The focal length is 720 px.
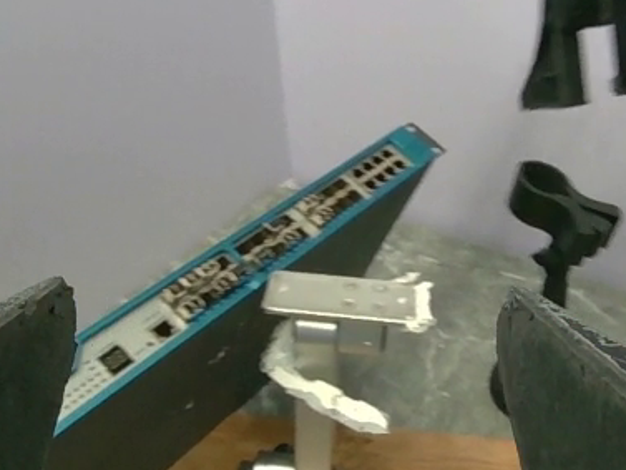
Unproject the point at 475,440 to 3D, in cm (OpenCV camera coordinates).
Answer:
(15.4, 19.5, 68.5)

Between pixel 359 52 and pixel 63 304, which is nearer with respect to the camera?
pixel 63 304

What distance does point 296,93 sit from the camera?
106.9cm

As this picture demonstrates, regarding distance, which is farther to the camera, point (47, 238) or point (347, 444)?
point (47, 238)

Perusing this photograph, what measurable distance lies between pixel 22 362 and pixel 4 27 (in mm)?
661

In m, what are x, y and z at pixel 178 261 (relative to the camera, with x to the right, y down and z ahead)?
(-0.185, 0.036, 0.988)

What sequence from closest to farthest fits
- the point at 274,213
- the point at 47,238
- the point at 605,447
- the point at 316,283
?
the point at 605,447
the point at 316,283
the point at 274,213
the point at 47,238

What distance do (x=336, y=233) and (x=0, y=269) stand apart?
0.412 meters

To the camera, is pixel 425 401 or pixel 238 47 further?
pixel 238 47

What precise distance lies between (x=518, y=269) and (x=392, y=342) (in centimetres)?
21.1

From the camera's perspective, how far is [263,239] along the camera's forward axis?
0.516 metres

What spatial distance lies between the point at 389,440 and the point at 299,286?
0.280 m

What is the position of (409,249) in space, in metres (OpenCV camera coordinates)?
(0.130, 0.020, 0.969)

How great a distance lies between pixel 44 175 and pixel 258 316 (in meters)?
0.369

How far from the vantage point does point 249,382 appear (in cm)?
69.8

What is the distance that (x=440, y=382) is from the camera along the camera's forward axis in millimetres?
766

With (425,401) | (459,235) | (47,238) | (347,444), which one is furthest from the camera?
(459,235)

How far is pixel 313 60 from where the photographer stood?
1018 millimetres

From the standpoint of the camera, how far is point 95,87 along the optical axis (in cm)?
79.8

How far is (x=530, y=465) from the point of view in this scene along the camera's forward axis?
0.129 meters

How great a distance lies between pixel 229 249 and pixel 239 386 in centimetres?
22.0

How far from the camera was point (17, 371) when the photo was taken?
0.120 meters

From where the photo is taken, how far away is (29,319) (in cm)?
12.5
